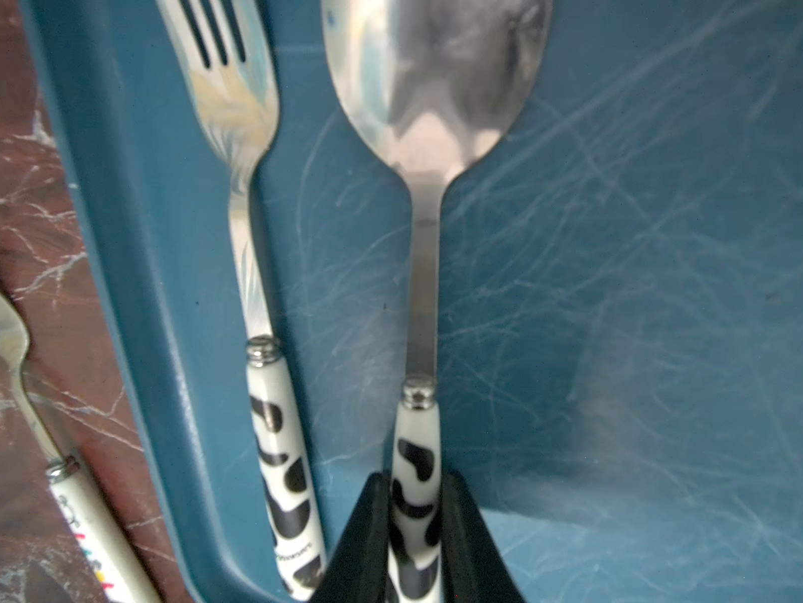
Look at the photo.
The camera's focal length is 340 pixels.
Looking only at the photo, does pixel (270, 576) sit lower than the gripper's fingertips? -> yep
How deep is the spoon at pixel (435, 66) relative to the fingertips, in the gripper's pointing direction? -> 1.2 cm
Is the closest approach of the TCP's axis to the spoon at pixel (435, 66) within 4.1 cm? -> nope
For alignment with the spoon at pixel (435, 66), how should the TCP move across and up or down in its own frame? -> 0.3 cm to the right; 9.6 cm up
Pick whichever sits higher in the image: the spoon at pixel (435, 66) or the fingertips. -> the spoon at pixel (435, 66)
